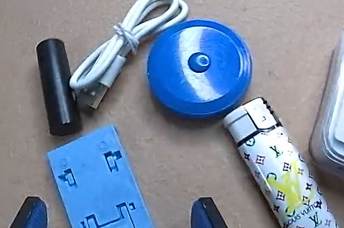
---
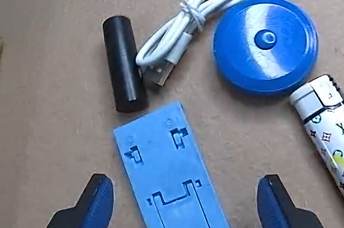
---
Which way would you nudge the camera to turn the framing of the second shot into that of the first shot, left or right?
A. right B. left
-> A.
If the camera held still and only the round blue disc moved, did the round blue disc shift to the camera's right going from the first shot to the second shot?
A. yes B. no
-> A.
